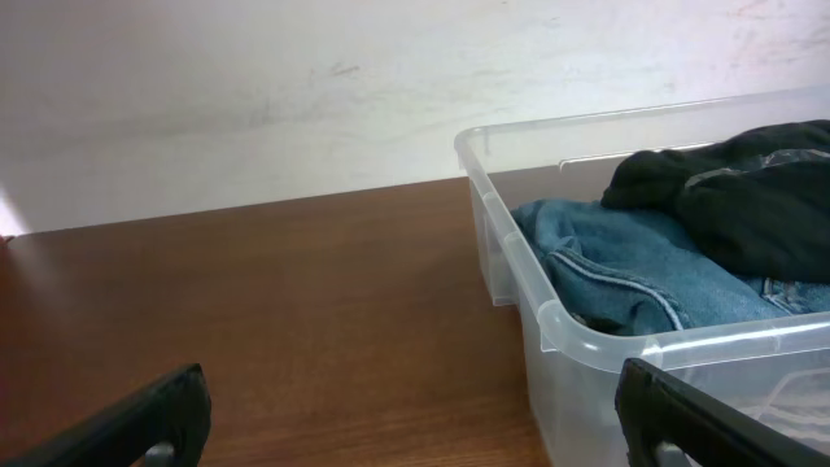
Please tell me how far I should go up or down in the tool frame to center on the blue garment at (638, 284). 33 mm down
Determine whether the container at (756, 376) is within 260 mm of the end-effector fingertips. Yes
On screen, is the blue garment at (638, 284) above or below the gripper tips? Above
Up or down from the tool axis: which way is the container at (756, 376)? Down
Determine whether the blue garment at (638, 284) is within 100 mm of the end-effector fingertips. No
